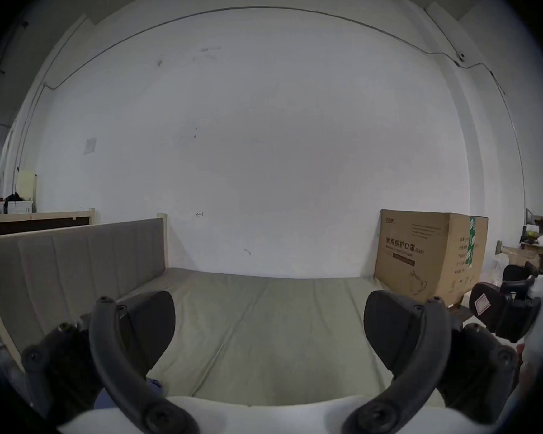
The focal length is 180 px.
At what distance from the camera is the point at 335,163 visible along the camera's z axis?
1093 mm

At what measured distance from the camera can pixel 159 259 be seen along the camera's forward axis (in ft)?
3.284

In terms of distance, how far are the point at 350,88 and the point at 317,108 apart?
0.376 meters

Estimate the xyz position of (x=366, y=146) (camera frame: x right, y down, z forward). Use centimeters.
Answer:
(67.9, -49.7, 108.4)

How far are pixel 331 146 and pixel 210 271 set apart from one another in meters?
1.187

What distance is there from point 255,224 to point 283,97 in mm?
910

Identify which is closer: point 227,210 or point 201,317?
point 201,317

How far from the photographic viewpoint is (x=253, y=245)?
3.695ft

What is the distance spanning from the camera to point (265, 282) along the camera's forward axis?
40.97 inches

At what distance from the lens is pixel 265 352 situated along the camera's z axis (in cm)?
46.1

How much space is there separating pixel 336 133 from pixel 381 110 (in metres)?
0.503

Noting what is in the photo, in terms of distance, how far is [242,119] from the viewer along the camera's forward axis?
1070mm

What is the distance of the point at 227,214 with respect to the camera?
3.649 feet

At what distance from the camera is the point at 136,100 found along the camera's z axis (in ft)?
3.418

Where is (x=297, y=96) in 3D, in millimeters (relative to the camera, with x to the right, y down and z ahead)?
(188, -851, 1059)

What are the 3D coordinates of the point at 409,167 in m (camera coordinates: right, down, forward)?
(1.097, -0.382, 1.091)

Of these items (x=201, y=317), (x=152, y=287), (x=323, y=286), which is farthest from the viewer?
(x=323, y=286)

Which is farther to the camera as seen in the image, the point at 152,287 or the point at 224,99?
the point at 224,99

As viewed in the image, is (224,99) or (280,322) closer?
(280,322)

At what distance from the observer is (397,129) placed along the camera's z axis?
1070 millimetres

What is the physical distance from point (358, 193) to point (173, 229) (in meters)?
1.300

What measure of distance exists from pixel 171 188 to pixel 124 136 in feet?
2.459

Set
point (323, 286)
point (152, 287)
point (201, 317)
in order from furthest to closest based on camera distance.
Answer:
point (323, 286), point (152, 287), point (201, 317)
